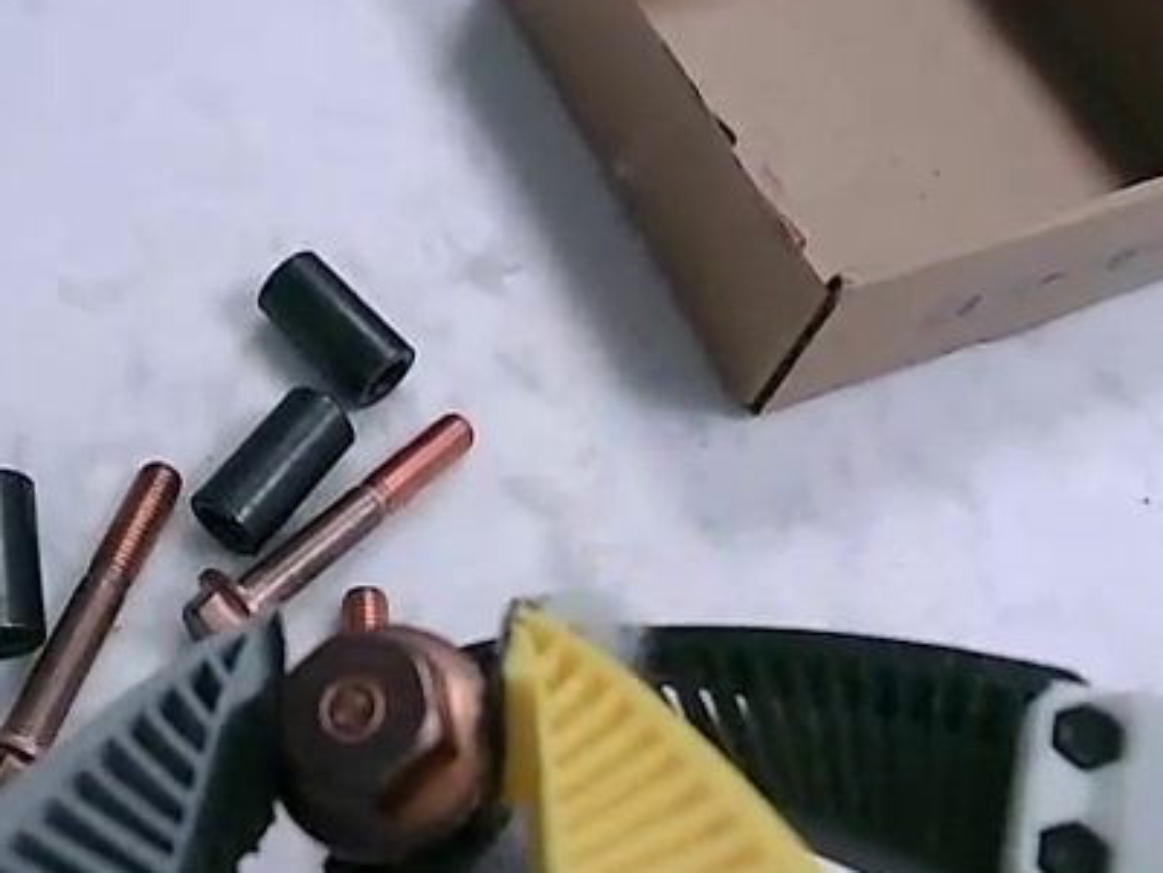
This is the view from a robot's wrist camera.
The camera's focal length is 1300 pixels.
<question>Let's figure out how wide the copper bolt is.</question>
<answer>Somewhere near 1.9 centimeters.</answer>
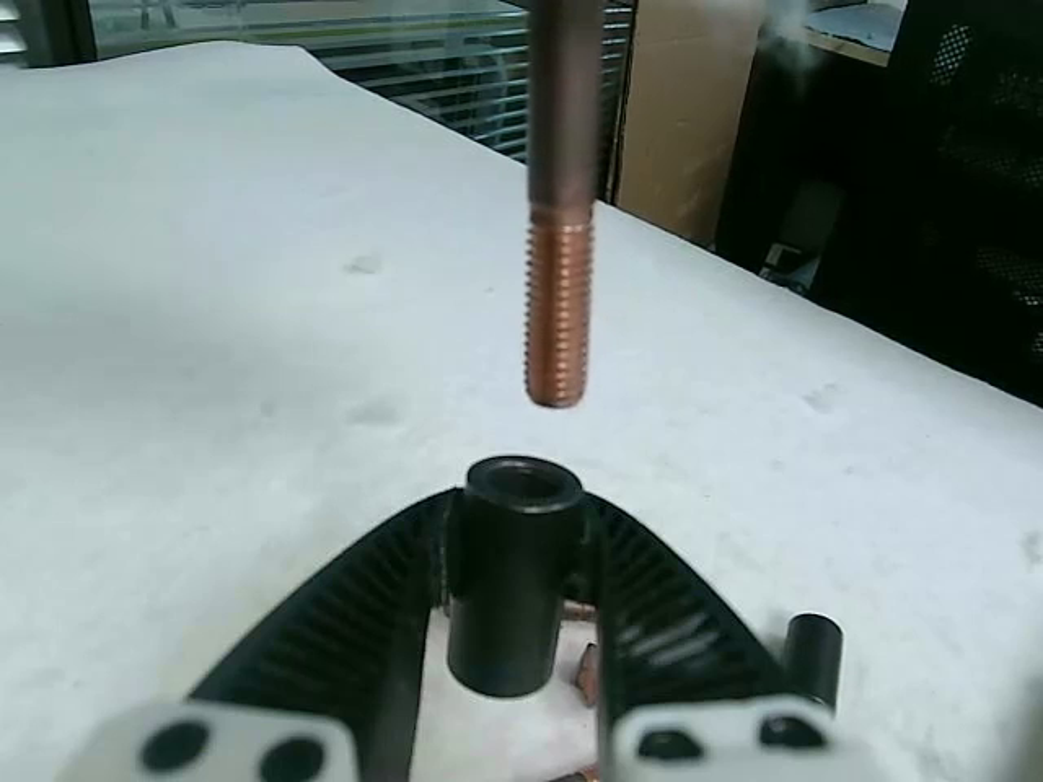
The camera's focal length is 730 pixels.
<question>Let's figure out how wide the black sleeve is.</question>
<answer>Somewhere near 2.0 centimeters.</answer>
